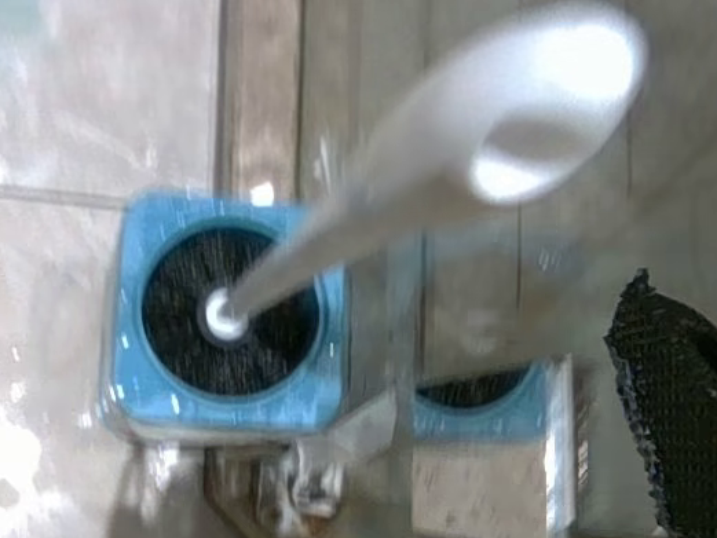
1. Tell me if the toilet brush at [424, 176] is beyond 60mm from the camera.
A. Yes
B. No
A
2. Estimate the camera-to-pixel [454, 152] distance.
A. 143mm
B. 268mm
A
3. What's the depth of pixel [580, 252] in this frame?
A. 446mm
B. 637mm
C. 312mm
B
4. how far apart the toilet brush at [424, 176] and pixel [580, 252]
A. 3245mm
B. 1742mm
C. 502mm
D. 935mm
C
